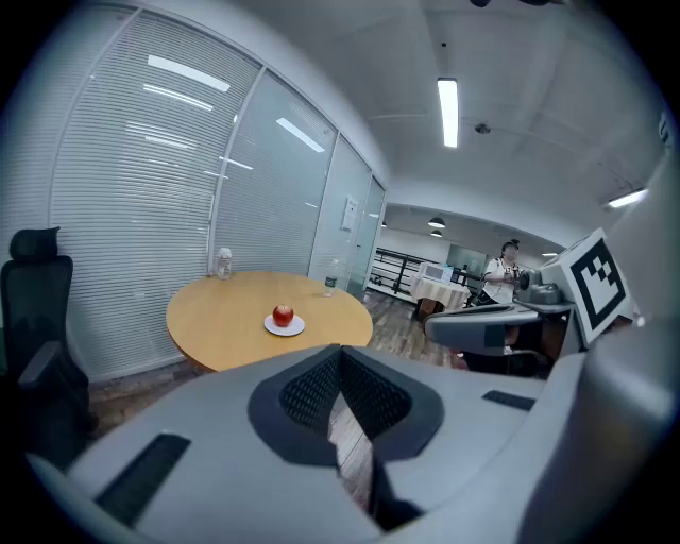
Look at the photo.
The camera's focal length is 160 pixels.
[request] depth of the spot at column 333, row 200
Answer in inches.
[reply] 73.6 in.
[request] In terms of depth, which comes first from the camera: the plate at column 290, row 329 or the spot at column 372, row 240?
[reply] The plate at column 290, row 329.
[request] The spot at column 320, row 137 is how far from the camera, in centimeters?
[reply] 136.1 cm.
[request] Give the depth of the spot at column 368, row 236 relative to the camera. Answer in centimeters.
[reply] 311.7 cm.
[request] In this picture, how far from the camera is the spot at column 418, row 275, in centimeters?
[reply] 249.7 cm.
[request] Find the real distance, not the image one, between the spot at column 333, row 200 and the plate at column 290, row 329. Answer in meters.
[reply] 1.711 m.
